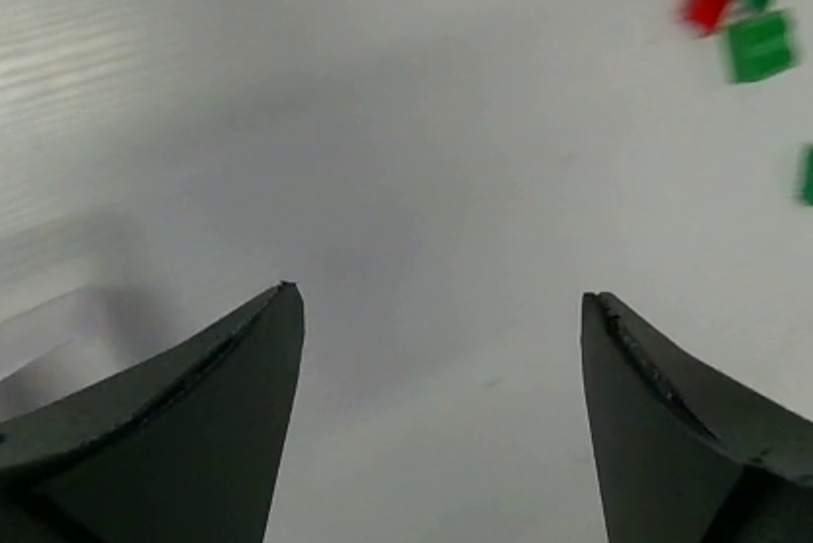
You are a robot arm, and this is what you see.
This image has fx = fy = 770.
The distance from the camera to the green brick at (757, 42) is 16 in.
